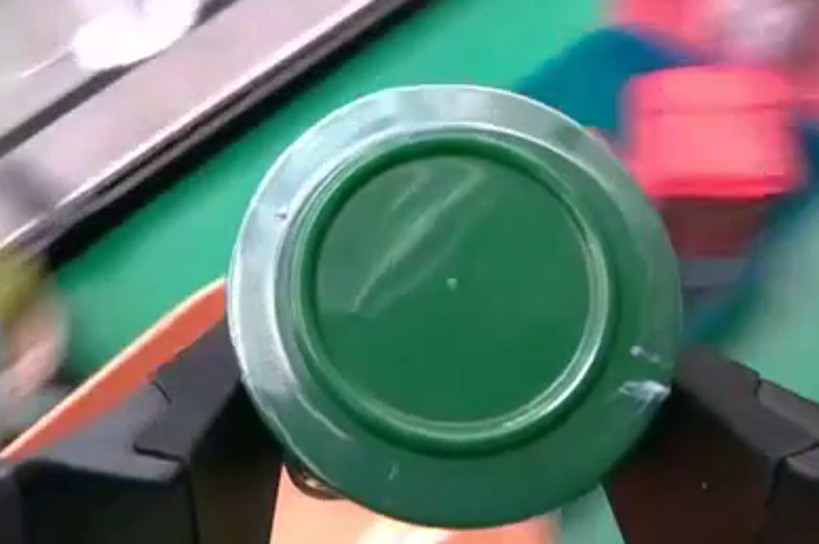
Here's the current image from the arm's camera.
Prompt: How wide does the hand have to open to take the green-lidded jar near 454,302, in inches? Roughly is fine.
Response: About 2 in.

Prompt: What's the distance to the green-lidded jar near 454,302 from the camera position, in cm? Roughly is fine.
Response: Estimated at 7 cm.

